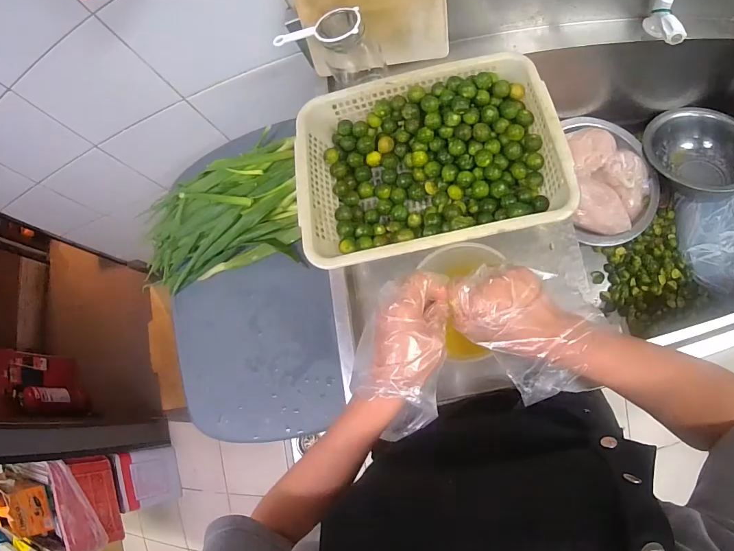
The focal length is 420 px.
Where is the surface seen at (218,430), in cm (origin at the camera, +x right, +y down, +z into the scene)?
(-29.6, 30.1, 75.5)

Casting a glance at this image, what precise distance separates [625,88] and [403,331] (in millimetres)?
860

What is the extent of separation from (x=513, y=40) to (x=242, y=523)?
821 mm

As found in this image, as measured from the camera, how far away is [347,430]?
0.37m

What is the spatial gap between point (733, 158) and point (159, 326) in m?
2.02

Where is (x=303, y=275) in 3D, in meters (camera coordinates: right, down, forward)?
(-0.118, 0.001, 0.772)

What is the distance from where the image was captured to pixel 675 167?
793 millimetres

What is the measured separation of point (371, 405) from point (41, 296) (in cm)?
256.0

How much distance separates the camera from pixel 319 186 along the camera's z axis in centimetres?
58.9

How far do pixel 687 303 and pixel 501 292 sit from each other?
2.248 feet

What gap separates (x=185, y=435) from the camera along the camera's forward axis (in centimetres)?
161.5

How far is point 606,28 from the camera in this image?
1.965ft

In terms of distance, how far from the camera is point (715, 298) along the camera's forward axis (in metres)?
0.71

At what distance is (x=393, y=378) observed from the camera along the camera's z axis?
0.37 m

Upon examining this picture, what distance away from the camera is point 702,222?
72.3cm

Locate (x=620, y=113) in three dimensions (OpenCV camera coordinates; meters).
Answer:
(0.598, -0.390, 0.818)

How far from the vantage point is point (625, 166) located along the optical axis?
2.506 ft

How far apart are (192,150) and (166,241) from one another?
360mm
